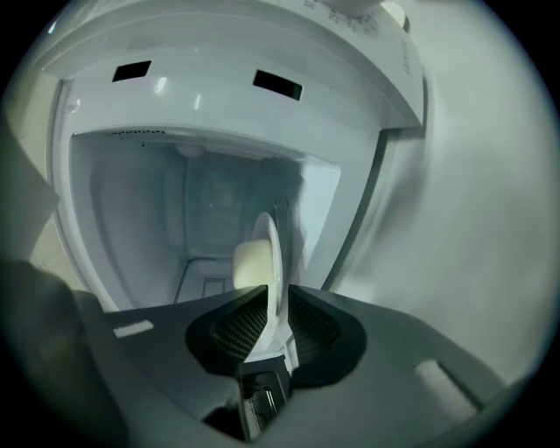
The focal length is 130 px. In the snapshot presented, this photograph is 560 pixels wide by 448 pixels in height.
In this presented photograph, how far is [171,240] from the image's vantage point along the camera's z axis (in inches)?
10.57

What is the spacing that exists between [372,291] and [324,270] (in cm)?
4.6

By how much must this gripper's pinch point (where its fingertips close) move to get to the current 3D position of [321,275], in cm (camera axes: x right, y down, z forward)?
(4.7, -0.3, 0.9)

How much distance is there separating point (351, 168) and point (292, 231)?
7.9 cm

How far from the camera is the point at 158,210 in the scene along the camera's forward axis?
0.668 ft

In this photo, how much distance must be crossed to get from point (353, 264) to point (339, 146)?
10.3 cm

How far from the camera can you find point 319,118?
0.061 m

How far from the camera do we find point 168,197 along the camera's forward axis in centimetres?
23.4

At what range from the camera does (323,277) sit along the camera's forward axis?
11.8 cm

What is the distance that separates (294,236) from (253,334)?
0.302 ft

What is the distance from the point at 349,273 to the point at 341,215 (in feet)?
0.213

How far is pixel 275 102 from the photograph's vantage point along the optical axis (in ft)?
0.173

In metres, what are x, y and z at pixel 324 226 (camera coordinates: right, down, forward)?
(0.032, 0.003, 0.093)

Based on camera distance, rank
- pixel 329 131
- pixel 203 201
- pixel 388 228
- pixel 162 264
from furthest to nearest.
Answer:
pixel 203 201
pixel 162 264
pixel 388 228
pixel 329 131

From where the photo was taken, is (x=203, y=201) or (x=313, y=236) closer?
(x=313, y=236)

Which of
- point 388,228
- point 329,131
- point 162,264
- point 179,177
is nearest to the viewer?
point 329,131

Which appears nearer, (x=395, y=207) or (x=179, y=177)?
(x=395, y=207)

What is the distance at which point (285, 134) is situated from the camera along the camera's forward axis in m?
0.061

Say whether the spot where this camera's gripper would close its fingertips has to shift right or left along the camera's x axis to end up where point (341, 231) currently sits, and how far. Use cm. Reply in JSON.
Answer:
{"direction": "right", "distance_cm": 5.7}

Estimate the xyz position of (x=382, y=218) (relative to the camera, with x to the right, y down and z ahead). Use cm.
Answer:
(8.5, -0.3, 9.2)

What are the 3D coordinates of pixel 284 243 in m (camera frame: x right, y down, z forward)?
(0.006, 0.023, 0.141)

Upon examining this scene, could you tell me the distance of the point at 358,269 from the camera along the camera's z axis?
0.108m

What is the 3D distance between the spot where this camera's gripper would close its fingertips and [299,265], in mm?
30

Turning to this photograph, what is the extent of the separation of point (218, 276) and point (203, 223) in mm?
150

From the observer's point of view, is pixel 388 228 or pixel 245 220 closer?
pixel 388 228

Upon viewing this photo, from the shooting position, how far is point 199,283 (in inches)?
11.34

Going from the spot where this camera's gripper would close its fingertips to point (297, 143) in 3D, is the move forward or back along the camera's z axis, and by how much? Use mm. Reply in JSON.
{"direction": "back", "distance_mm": 42}
